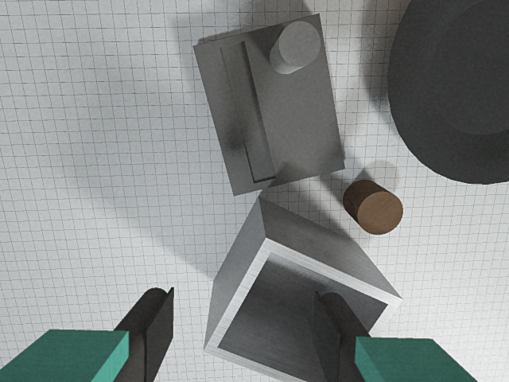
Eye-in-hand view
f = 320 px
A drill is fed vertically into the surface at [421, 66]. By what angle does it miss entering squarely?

23 degrees

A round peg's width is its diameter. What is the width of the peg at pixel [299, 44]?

1 in

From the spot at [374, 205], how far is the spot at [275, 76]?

5 in

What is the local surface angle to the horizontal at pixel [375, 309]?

90 degrees

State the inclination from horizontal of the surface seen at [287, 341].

90 degrees

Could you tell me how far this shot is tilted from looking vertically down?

16 degrees

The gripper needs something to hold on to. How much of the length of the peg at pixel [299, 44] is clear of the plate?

2 in

